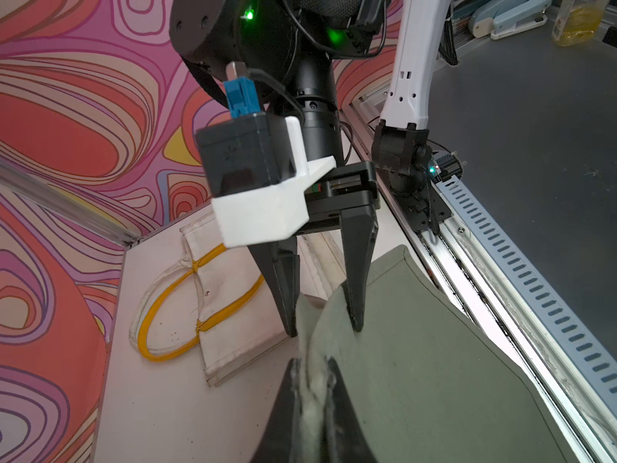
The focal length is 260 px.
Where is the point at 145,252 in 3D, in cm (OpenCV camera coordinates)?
(-46.5, 5.5, 74.3)

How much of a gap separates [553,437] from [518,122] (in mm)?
479

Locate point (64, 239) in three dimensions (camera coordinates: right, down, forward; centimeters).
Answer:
(-62.7, 1.7, 66.5)

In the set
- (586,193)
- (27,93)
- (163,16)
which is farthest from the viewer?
(27,93)

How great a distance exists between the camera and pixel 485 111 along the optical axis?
532 millimetres

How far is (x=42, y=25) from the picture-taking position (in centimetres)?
43.3

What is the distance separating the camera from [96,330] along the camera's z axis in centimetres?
64.3

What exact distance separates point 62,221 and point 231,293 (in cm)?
53.3

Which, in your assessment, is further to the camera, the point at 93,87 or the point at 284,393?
the point at 93,87

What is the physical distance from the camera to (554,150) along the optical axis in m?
0.445

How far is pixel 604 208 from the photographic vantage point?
0.379m

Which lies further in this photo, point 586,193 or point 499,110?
point 499,110

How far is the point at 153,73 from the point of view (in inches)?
20.65

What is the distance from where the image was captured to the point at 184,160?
0.692 metres

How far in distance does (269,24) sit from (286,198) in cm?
10.7

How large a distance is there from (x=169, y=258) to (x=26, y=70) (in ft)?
1.418

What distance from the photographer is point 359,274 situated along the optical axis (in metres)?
0.171

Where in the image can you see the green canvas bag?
[418,380]
